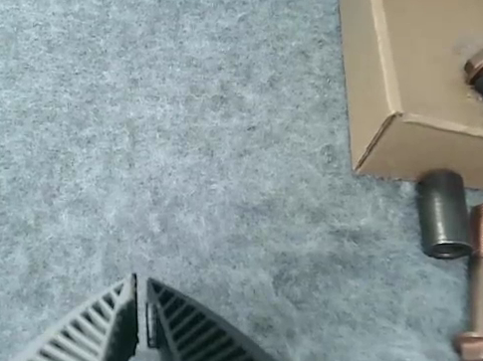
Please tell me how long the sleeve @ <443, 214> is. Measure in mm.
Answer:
approximately 37 mm
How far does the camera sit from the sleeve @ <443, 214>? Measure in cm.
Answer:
approximately 17.6 cm
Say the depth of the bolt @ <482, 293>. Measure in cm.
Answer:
approximately 16.4 cm
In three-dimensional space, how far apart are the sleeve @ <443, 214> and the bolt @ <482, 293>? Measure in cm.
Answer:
approximately 3.2 cm
